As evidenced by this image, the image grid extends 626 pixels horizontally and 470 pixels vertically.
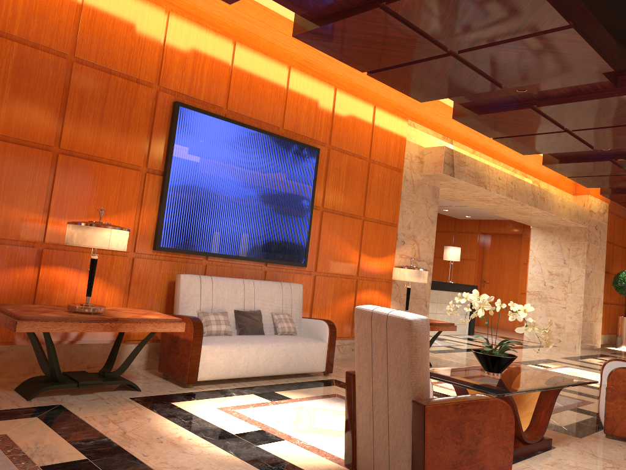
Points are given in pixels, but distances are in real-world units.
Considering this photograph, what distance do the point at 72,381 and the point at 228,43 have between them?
3603mm

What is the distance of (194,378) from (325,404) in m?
1.13

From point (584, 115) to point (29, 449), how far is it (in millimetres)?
6398

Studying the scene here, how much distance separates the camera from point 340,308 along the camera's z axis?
6990 mm

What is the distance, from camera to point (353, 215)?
7.18 metres

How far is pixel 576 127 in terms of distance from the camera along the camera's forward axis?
6933 millimetres

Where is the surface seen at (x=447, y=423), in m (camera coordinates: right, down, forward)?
(0.62, 0.97, 2.51)

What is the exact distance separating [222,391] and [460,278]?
1236 cm

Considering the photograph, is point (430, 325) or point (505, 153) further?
point (505, 153)

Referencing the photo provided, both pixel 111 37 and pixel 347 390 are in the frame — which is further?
pixel 111 37

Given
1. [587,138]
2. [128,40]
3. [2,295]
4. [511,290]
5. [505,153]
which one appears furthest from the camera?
[511,290]

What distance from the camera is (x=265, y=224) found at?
6038 millimetres

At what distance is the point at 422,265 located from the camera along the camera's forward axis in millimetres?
8363

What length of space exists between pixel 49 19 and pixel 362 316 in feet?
11.8

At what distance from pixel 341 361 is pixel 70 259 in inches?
143

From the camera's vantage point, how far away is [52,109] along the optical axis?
450cm

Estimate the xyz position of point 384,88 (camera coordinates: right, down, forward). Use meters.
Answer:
(1.01, -1.76, 7.64)

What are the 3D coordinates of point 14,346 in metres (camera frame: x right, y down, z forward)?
(-2.40, 1.07, 4.35)

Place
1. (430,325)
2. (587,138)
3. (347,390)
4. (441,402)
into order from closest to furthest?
(441,402)
(347,390)
(430,325)
(587,138)

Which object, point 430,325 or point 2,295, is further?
point 430,325

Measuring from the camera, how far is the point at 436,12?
172 inches

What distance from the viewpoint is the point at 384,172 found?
25.0 feet

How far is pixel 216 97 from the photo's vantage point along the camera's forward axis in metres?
5.63
